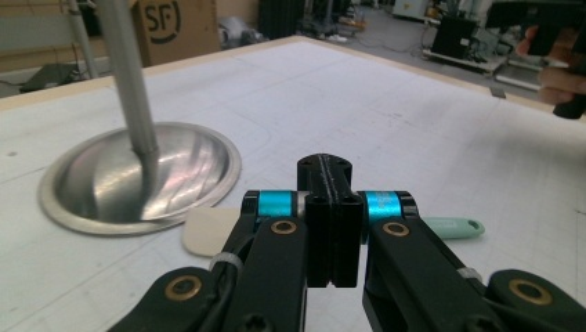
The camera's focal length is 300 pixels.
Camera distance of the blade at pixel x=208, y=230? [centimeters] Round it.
20cm.
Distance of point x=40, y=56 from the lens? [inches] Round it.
79in.
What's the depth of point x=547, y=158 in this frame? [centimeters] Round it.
32cm.
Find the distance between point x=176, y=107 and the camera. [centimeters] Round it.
34cm.
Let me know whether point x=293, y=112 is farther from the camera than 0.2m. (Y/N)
Y.
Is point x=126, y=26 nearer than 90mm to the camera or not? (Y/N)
N.
